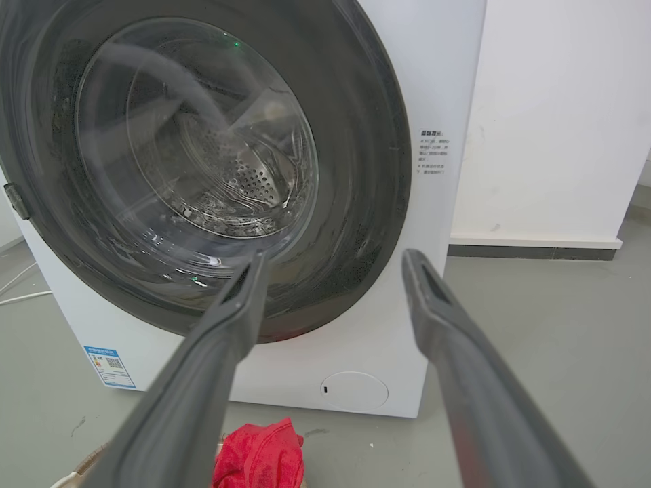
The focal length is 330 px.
> what is distance of the spot at pixel 528,127 to the camera
869mm
> how far away is the spot at pixel 224,38 from the camera in this shot
331mm
> what's the real distance the spot at pixel 30,43 to the spot at pixel 528,127
1004mm
> 260mm: is the spot at pixel 140,371 farther than that from the camera? True or false?
True
